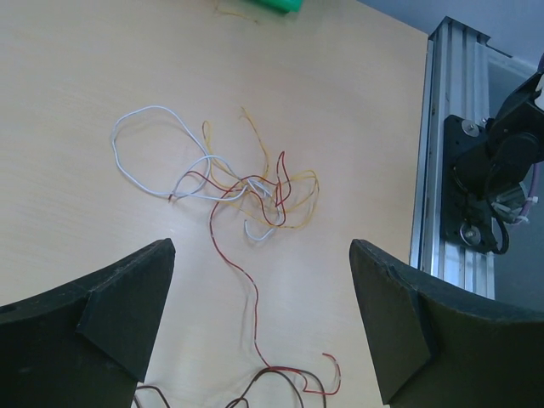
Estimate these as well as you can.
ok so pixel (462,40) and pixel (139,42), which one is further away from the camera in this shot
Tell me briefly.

Pixel (462,40) lies farther out.

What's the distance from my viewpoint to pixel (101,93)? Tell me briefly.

The camera is 13.9 inches from pixel (101,93).

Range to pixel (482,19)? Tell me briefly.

It's roughly 21.9 inches from the lens.

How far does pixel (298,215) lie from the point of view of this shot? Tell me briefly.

About 14.3 inches.

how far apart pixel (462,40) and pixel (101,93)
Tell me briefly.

22.7 inches

